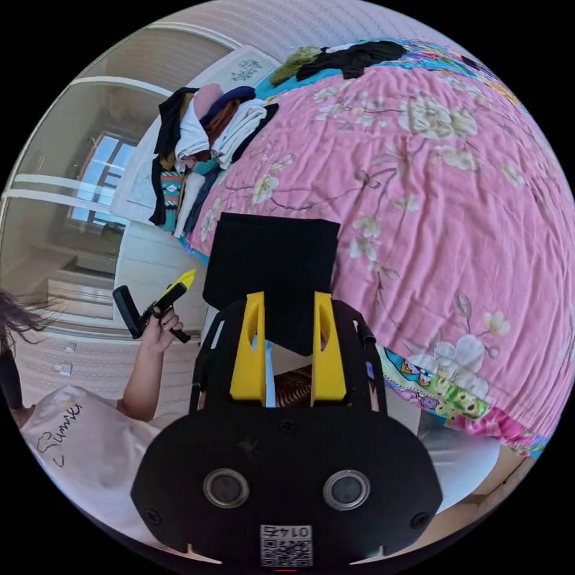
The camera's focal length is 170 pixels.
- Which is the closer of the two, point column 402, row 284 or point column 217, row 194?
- point column 402, row 284
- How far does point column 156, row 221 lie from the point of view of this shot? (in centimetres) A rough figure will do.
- 64 cm
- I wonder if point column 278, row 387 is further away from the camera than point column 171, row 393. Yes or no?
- no
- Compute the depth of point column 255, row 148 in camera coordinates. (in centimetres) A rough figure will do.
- 47 cm
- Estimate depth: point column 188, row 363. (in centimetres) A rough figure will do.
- 129 cm
